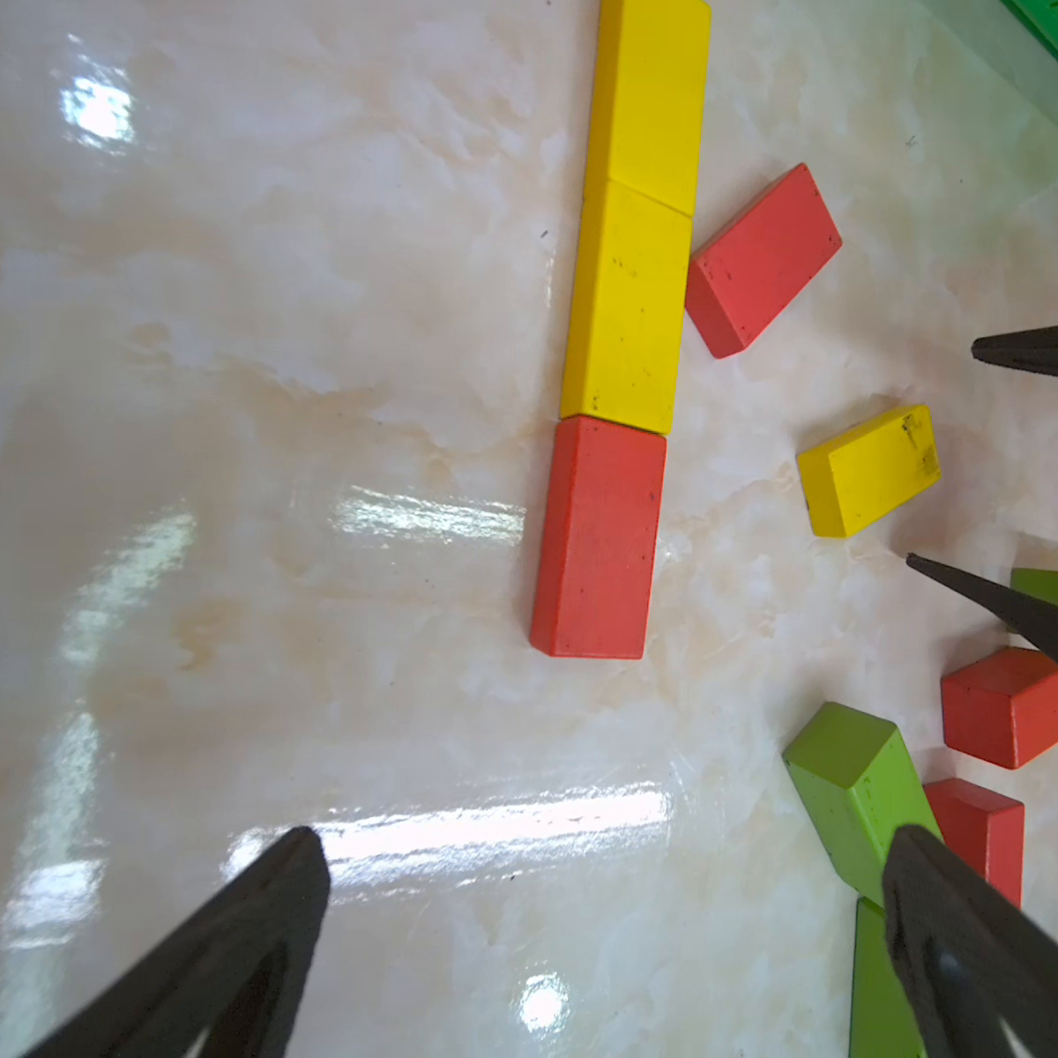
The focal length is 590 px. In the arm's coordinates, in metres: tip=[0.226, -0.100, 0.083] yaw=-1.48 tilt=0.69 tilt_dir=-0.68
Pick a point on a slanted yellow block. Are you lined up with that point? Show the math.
Slanted yellow block: pixel (871, 468)
Going straight down, the gripper lands at: (478, 725)
Gap right in the picture ~ 0.139 m
Gap up in the picture ~ 0.068 m
Picture right, in the arm's axes = (cos(yaw), sin(yaw)) = (cos(-1.48), sin(-1.48)) = (0.091, -0.996)
Picture up, in the arm's axes = (-sin(yaw), cos(yaw)) = (0.996, 0.091)
Move = gap right * picture right + gap up * picture up = 0.139 * (0.091, -0.996) + 0.068 * (0.996, 0.091) = (0.080, -0.132) m
Target = tip + move = (0.226, -0.100) + (0.080, -0.132) = (0.306, -0.232) m
Length of the move = sqrt(0.080**2 + (-0.132)**2) = 0.154 m
Lined up (within 0.02 m)? 0.154 >= 0.02, so no
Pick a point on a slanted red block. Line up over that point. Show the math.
Slanted red block: pixel (1012, 703)
Going straight down, the gripper lands at: (478, 725)
Gap right in the picture ~ 0.206 m
Gap up in the picture ~ -0.018 m (measured parallel to the ground, though from here the point appears above the landing spot)
Picture right, in the arm's axes = (cos(yaw), sin(yaw)) = (cos(-1.48), sin(-1.48)) = (0.091, -0.996)
Picture up, in the arm's axes = (-sin(yaw), cos(yaw)) = (0.996, 0.091)
Move = gap right * picture right + gap up * picture up = 0.206 * (0.091, -0.996) + (-0.018) * (0.996, 0.091) = (0.001, -0.207) m
Target = tip + move = (0.226, -0.100) + (0.001, -0.207) = (0.227, -0.307) m
Length of the move = sqrt(0.001**2 + (-0.207)**2) = 0.207 m
Lined up before moving (within 0.02 m)? 0.207 >= 0.02, so no
